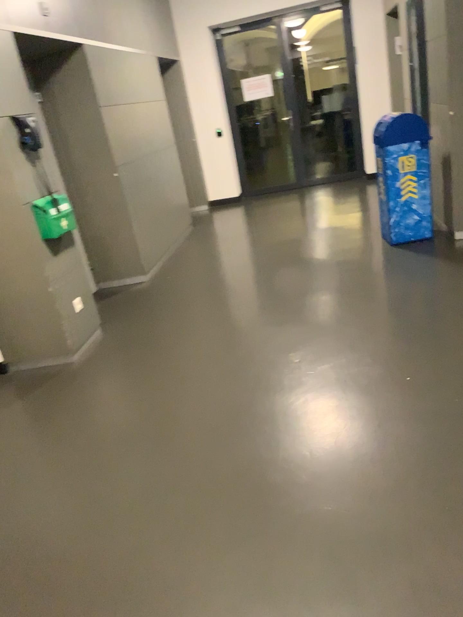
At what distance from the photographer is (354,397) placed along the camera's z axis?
2.47 metres

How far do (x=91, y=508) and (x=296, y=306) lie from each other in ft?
6.63

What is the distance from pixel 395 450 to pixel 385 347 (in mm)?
888

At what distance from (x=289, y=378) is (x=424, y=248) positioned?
2.17m

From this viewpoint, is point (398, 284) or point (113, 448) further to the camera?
point (398, 284)

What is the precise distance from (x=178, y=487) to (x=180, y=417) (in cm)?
52

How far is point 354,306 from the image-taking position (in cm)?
345

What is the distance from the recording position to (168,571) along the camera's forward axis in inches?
68.3

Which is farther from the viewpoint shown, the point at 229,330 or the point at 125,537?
the point at 229,330

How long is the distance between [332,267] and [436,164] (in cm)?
115

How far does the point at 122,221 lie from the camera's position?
476 centimetres

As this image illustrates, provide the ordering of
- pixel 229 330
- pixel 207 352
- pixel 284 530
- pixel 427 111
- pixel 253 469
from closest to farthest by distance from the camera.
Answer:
1. pixel 284 530
2. pixel 253 469
3. pixel 207 352
4. pixel 229 330
5. pixel 427 111

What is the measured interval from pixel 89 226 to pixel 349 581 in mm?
3841

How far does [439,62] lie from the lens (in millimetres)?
3816

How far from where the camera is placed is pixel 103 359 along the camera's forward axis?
3480mm

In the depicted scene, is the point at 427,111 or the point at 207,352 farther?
the point at 427,111

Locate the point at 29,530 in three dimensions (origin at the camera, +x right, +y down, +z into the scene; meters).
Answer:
(-0.81, 0.92, 2.06)

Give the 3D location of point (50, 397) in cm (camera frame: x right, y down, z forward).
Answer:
(-108, 58, 311)

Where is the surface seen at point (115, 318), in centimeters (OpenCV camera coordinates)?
(-93, 13, 419)

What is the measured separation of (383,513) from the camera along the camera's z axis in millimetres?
1786

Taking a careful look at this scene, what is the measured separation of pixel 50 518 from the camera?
6.91 ft

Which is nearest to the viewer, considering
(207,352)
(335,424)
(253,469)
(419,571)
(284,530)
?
(419,571)

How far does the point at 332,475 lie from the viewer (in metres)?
2.01
